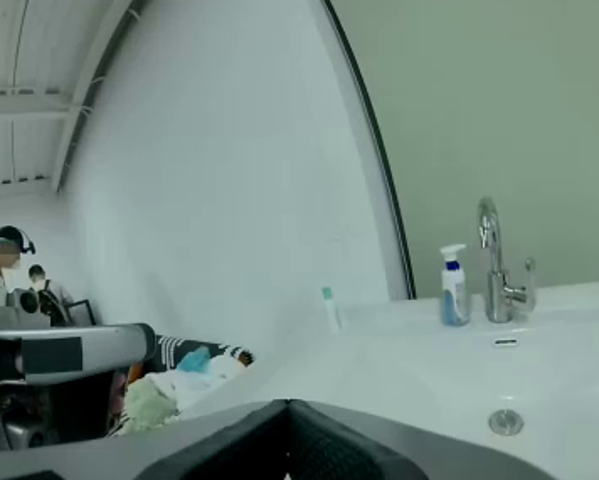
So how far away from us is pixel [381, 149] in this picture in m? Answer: Roughly 0.786 m from the viewpoint.
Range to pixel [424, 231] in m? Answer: Depth: 0.750 m.
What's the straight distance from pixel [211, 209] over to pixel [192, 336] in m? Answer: Around 0.721 m, point to point.
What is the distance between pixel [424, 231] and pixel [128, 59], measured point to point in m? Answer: They're about 1.990 m apart.
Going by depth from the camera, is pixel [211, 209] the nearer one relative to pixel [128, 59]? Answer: Yes
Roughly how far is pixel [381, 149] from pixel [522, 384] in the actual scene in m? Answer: Approximately 0.730 m.
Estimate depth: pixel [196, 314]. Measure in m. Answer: Around 1.197 m.
